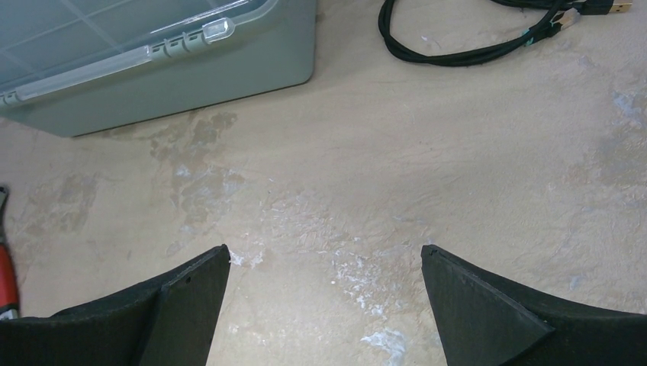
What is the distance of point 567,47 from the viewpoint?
27.5cm

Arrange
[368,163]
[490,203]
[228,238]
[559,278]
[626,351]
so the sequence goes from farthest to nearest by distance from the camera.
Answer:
1. [228,238]
2. [368,163]
3. [490,203]
4. [559,278]
5. [626,351]

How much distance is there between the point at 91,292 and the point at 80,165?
0.188 m

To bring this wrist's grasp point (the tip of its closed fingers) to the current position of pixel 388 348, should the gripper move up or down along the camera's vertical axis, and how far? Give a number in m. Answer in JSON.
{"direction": "down", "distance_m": 0.093}

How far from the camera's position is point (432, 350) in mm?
234

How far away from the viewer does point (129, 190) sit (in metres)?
0.401

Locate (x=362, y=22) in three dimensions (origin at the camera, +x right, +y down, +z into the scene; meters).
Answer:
(0.036, -0.182, 0.364)

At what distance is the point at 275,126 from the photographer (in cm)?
35.5

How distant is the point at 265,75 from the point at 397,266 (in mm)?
225

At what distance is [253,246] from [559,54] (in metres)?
0.316

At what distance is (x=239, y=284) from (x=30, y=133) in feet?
1.621

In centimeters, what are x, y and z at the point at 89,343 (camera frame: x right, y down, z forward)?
(-4.5, 2.9, 6.1)

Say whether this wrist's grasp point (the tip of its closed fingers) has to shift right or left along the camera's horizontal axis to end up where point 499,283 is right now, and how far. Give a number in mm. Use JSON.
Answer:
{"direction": "right", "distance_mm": 51}

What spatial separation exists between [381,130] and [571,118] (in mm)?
149

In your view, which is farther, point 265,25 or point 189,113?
point 189,113

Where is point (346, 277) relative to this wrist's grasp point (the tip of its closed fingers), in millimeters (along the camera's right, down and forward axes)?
(15, 48, 125)

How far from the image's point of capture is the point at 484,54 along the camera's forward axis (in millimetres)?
289

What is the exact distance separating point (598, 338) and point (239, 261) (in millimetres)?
295

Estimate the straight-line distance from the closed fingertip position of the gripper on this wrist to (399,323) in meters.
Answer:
0.136

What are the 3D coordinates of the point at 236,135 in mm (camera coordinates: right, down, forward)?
(-104, -58, 370)

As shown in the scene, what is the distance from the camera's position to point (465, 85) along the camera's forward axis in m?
0.294

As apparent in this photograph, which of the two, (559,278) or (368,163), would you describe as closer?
(559,278)

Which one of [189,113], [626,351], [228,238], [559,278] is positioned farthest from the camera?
[189,113]

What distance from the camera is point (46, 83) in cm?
33.0

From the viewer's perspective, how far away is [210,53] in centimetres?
29.5

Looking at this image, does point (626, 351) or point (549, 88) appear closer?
point (626, 351)

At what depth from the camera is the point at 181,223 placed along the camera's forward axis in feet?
1.164
